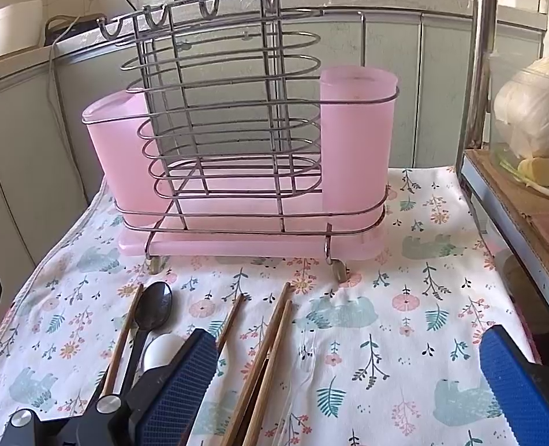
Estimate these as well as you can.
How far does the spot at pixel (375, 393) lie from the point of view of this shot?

Approximately 208 mm.

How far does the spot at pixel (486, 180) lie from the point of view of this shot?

Approximately 392 mm.

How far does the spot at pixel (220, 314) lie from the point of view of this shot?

Approximately 287 mm.

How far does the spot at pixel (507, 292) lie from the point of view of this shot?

Approximately 238 mm.

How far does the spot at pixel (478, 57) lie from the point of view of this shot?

Approximately 404 mm.

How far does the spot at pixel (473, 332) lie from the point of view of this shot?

Approximately 227 mm.

